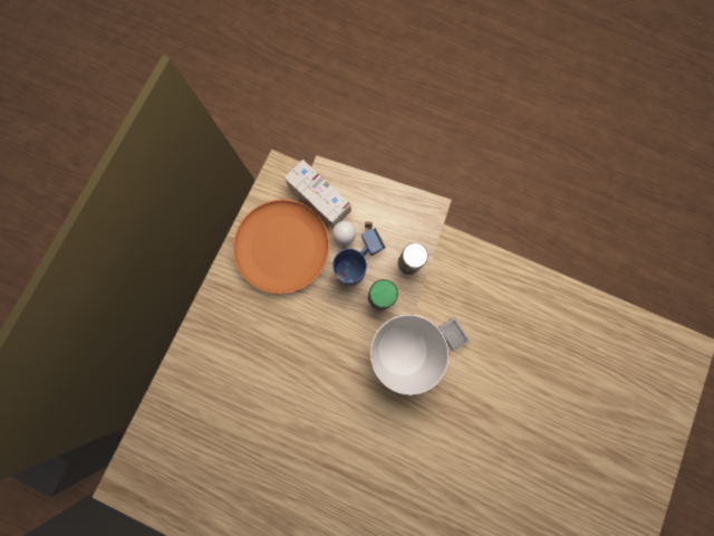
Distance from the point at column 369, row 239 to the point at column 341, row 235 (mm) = 81
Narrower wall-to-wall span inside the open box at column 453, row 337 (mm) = 41
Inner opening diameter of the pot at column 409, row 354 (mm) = 182
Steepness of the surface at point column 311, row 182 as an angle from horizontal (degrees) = 0
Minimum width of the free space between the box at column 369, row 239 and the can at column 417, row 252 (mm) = 51
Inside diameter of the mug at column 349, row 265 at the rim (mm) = 86
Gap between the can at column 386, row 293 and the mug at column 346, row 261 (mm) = 31
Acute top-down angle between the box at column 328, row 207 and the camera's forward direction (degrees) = 45
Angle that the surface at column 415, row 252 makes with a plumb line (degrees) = 90
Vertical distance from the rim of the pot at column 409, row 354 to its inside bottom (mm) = 138
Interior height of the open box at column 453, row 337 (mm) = 13
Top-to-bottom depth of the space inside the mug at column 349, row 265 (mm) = 106
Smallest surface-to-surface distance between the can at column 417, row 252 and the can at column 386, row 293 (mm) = 55
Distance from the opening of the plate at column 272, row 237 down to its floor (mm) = 26
